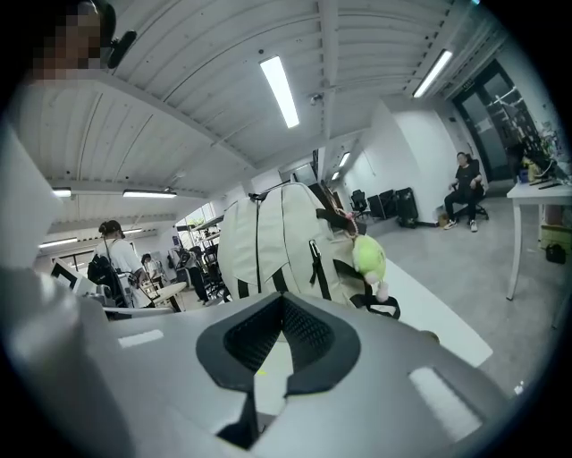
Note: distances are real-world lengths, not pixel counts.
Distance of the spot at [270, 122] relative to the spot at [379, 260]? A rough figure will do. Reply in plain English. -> 2803 millimeters
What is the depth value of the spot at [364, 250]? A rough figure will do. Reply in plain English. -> The camera is 230 millimeters from the spot at [364, 250].
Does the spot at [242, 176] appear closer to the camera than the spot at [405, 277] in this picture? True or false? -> false
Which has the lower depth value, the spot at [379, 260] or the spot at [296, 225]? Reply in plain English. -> It looks like the spot at [379, 260] is nearer.
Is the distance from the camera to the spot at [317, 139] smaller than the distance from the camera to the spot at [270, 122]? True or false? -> false
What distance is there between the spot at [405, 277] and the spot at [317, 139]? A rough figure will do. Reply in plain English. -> Best guess: 3648 millimeters.
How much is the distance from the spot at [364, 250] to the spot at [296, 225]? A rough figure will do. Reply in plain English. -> Somewhere around 150 millimeters.
